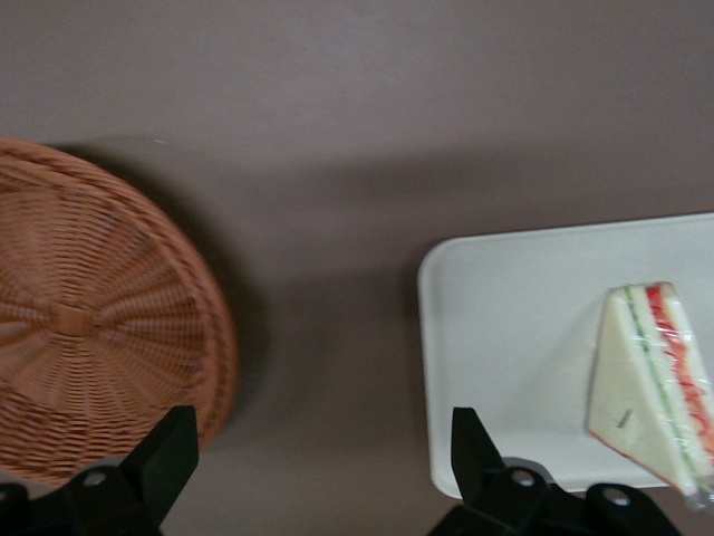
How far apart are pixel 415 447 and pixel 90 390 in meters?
0.303

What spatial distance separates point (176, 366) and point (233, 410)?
70mm

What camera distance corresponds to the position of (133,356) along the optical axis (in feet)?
1.219

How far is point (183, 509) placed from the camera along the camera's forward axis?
453 mm

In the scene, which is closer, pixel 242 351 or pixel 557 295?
pixel 557 295

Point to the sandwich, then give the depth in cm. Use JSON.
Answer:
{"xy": [652, 385], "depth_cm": 31.2}

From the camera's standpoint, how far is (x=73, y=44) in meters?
0.301

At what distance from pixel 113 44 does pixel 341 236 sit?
8.25 inches

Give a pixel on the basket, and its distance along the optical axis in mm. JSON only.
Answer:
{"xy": [89, 325], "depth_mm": 362}

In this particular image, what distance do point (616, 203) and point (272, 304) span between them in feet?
0.929

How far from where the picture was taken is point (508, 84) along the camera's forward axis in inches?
11.89

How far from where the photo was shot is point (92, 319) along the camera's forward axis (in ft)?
1.178

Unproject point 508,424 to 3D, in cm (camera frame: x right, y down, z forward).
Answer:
(13.7, 14.0, 40.0)

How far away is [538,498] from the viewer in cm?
9.6

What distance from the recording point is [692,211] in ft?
1.078

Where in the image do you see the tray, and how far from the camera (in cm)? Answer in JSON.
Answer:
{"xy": [503, 334], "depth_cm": 36.7}

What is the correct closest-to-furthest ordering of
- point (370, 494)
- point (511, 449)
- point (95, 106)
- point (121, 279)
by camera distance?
point (95, 106) < point (121, 279) < point (511, 449) < point (370, 494)

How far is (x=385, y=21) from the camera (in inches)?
11.45

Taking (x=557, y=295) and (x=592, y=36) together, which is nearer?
(x=592, y=36)

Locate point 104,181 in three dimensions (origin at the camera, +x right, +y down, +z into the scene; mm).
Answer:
(-163, -59, 274)
